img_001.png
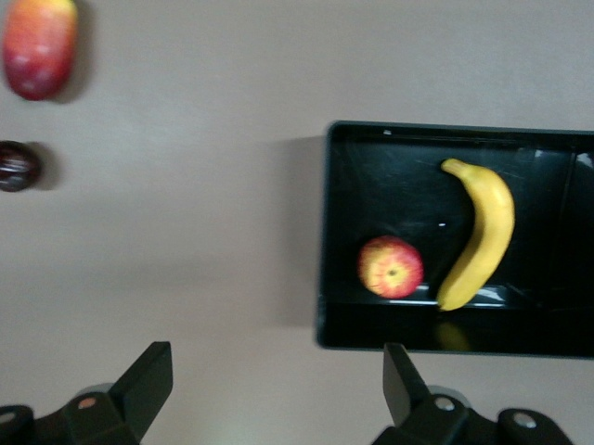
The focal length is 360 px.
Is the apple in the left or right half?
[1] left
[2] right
[2] right

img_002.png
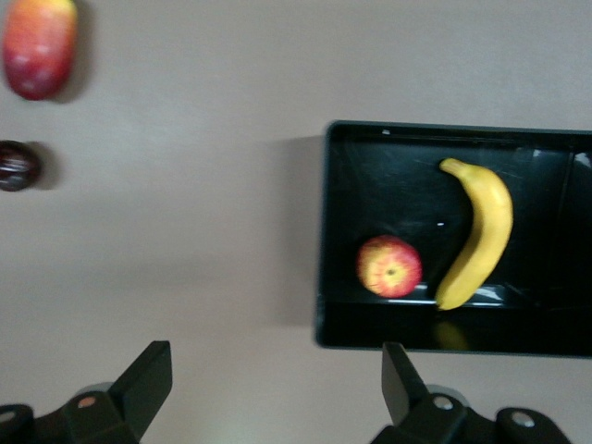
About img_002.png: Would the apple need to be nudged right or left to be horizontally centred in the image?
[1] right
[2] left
[2] left

